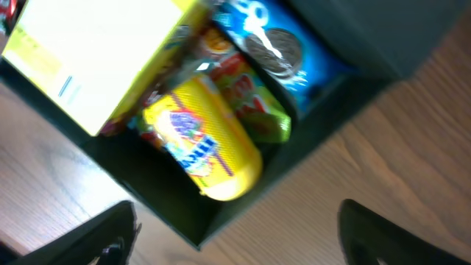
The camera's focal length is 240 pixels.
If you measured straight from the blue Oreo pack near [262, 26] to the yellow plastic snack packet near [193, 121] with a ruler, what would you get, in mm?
Approximately 82 millimetres.
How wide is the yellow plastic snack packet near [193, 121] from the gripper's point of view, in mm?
52 millimetres wide.
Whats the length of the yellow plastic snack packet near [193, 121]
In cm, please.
close to 9.0 centimetres
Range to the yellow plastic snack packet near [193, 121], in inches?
The yellow plastic snack packet near [193, 121] sits about 6.4 inches away.
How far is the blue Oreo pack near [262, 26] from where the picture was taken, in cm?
It's roughly 16.8 centimetres from the lens.
